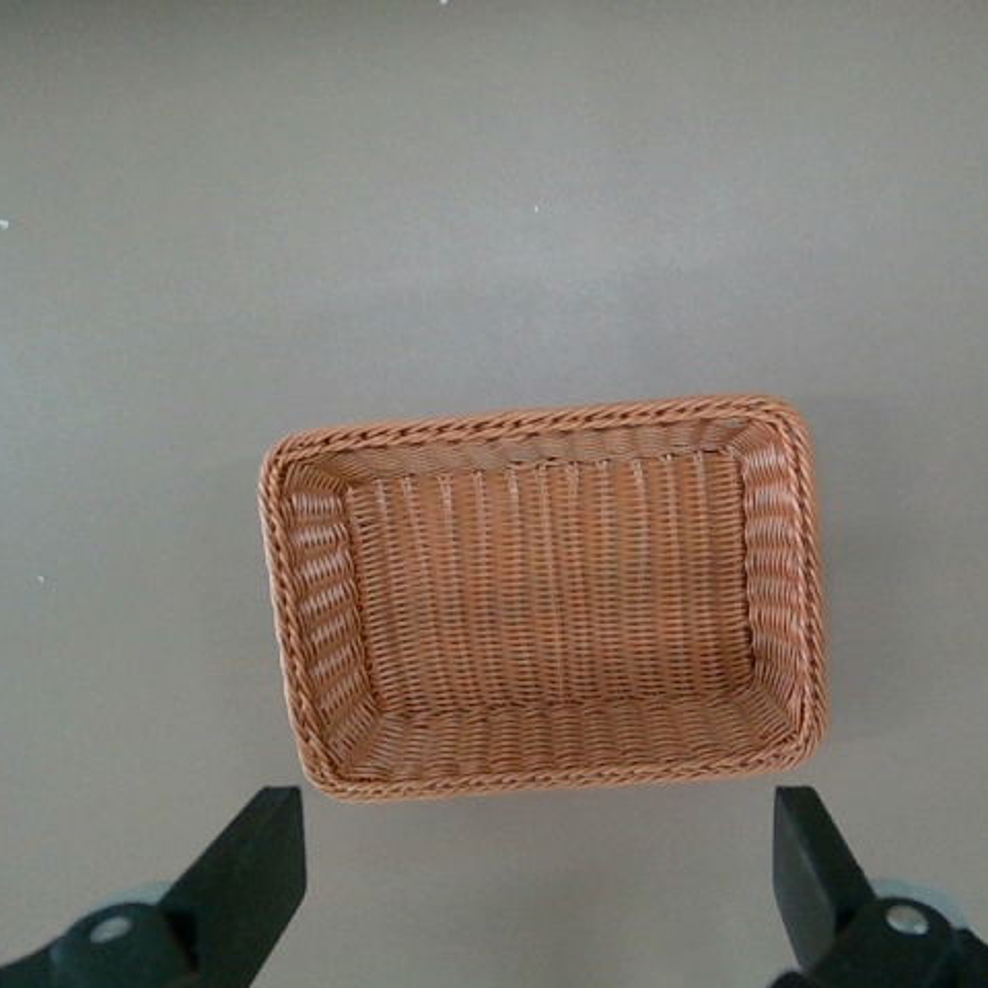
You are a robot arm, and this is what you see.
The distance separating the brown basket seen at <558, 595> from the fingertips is 397 mm.
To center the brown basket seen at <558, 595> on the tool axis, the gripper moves 13 mm to the left and 38 mm down.
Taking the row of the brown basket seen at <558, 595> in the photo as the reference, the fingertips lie below it.
